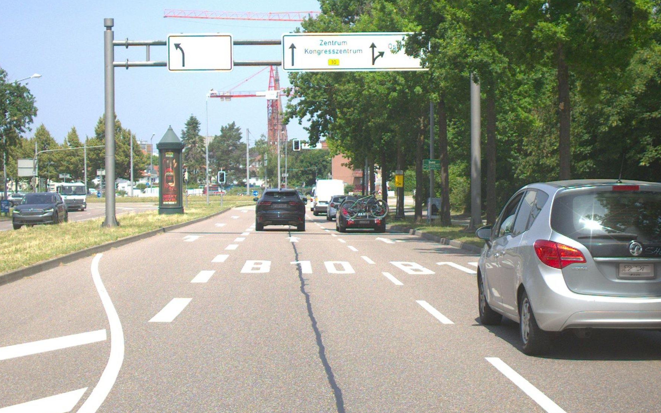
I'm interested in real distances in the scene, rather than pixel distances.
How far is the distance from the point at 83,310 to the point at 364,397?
726 cm

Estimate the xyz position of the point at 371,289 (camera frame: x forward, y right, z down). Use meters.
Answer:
(19.56, 0.62, 1.26)

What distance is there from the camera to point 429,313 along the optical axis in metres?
15.9

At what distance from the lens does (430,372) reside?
10.7 metres

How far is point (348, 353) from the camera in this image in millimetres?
11981

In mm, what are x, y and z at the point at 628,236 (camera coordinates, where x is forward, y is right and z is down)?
(10745, 2488, 245)

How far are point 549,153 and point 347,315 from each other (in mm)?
44351

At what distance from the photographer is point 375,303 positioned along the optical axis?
17.1 metres

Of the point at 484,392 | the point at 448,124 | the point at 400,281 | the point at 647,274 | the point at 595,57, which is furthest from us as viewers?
the point at 448,124

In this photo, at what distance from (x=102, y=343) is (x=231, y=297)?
538 centimetres

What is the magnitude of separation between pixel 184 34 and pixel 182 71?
1286 millimetres

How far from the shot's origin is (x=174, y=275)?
72.7ft

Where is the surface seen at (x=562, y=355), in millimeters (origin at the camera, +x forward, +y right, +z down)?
(10777, 1941, 1237)

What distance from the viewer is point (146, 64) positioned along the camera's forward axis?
43.2m

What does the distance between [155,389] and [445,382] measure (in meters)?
2.27

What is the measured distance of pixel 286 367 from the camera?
11.0m

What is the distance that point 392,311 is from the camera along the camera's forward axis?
16.2 metres

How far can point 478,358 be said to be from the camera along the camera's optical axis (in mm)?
11581

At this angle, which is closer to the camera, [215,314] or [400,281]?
[215,314]

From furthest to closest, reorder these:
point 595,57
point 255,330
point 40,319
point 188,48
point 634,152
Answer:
point 634,152 → point 188,48 → point 595,57 → point 40,319 → point 255,330

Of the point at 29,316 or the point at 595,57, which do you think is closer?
the point at 29,316

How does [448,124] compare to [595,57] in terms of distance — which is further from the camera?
[448,124]

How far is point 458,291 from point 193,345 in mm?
7744
